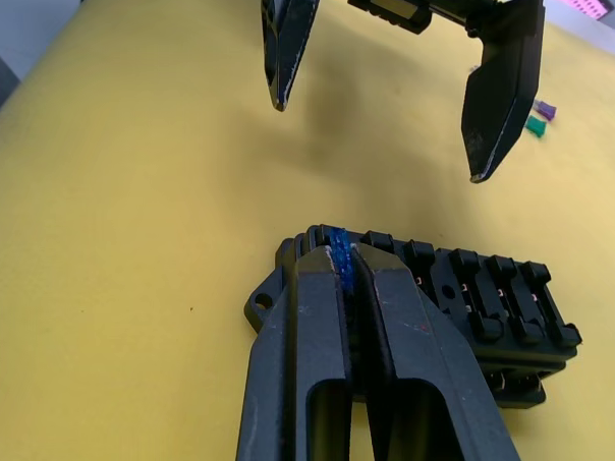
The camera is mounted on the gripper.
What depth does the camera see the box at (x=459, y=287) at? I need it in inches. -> 5.4 inches
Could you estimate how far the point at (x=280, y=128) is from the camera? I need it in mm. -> 174 millimeters
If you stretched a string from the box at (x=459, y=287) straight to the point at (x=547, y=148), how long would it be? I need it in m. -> 0.193 meters
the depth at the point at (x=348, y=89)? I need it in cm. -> 21.0 centimeters
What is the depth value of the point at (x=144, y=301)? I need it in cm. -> 11.5 centimeters
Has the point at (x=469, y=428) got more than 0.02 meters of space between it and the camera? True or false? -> True
